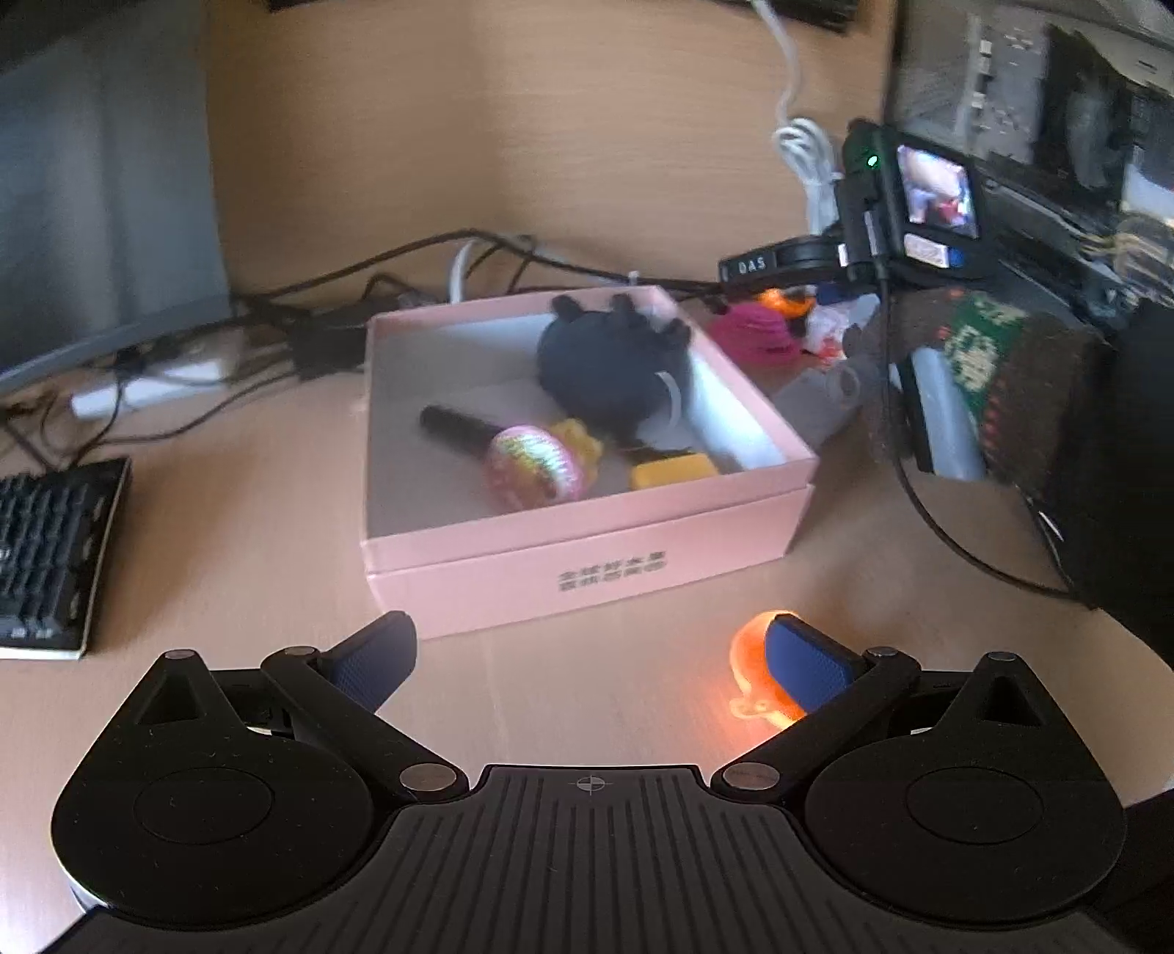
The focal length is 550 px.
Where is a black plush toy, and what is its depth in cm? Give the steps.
Pixel: (605, 365)
Edge pixels: (539, 342), (690, 389)
Span in pixels = √((690 - 539)² + (389 - 342)²) = 158 px
Real span ≈ 9.7 cm
Depth = focal length · real span / span in pixels = 550 · 9.7 / 158 = 33.8 cm
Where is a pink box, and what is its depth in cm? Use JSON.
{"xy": [450, 561], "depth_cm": 20.5}
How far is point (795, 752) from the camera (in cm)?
6.6
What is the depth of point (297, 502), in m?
0.295
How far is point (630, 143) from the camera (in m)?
0.400
